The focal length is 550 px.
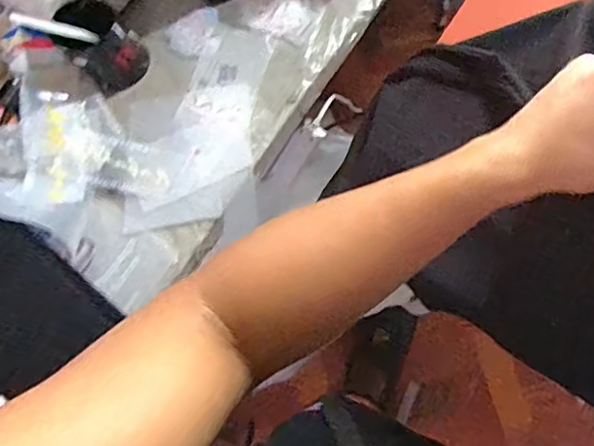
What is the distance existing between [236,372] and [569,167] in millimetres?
233

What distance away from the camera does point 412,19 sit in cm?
128.7

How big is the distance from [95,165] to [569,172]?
0.606 m

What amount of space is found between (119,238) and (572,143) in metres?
0.571

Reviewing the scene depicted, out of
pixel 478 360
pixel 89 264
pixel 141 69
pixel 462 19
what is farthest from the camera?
pixel 478 360

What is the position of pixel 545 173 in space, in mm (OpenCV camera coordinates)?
(158, -31, 326)

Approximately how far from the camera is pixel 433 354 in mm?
1357

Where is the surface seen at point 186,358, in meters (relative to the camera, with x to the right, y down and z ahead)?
(-0.055, 0.070, 0.324)

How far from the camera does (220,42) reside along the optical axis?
0.794m

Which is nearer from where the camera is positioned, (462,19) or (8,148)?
(462,19)

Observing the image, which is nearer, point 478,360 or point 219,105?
point 219,105

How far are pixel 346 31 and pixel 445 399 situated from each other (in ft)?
3.151

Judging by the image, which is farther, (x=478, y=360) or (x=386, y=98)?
(x=478, y=360)

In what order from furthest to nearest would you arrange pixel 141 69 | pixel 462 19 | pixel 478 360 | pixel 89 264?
pixel 478 360
pixel 141 69
pixel 89 264
pixel 462 19

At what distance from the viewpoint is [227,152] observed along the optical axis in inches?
29.27

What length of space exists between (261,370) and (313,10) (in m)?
0.571

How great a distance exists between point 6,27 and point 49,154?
0.846 ft

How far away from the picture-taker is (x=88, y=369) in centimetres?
31.4

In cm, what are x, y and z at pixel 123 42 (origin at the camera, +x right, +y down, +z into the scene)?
(-22.7, -24.7, 76.6)

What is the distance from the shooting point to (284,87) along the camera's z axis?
752 mm

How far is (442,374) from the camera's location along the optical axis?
53.52 inches

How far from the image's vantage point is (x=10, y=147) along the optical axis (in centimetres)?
77.8

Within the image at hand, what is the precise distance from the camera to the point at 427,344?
1.358m
